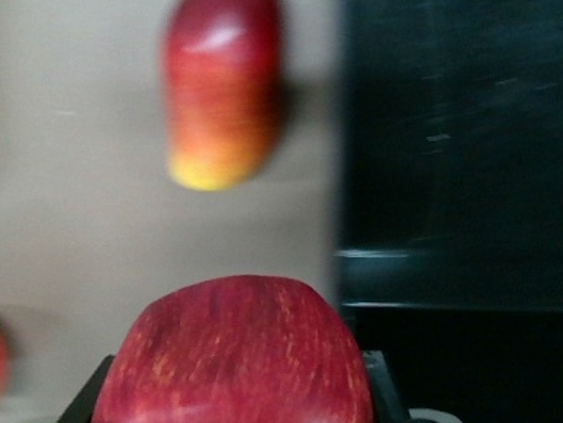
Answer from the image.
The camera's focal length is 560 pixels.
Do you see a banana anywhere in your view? No, there is no banana in your view.
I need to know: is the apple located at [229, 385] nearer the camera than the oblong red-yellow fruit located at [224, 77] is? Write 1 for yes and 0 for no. 1
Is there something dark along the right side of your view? Yes, a large dark object fills the right side of your view.
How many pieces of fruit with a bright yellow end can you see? You can see one piece of fruit with a bright yellow end.
